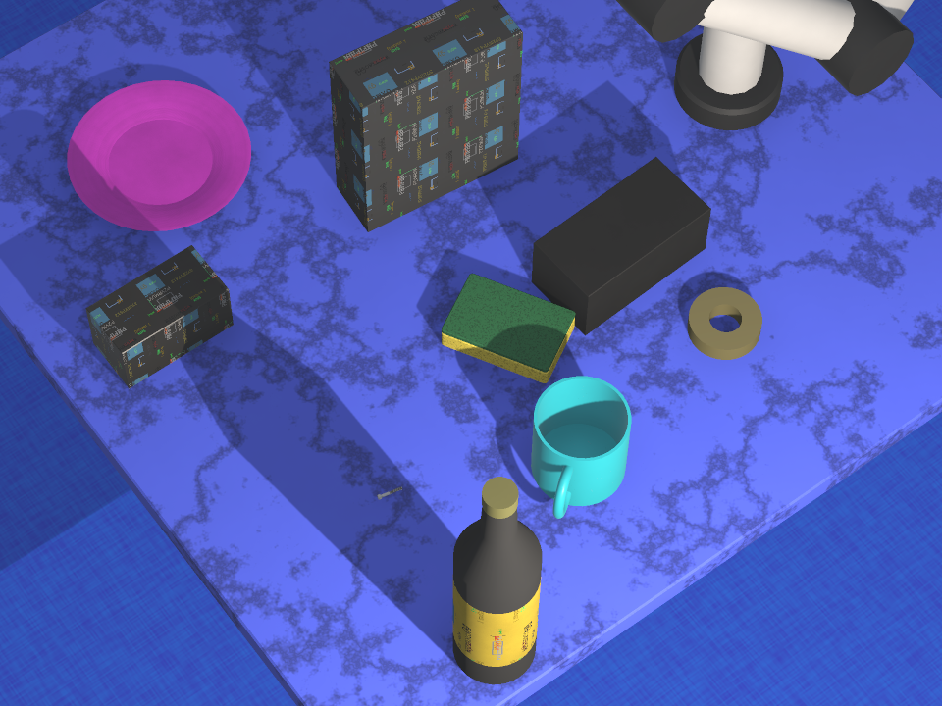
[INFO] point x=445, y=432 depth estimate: 2.55m
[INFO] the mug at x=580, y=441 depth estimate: 2.54m
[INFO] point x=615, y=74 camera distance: 2.77m
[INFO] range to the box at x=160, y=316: 2.53m
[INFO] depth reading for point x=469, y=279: 2.60m
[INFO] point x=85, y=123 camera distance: 2.71m
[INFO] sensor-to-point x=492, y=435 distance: 2.55m
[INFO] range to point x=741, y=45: 2.64m
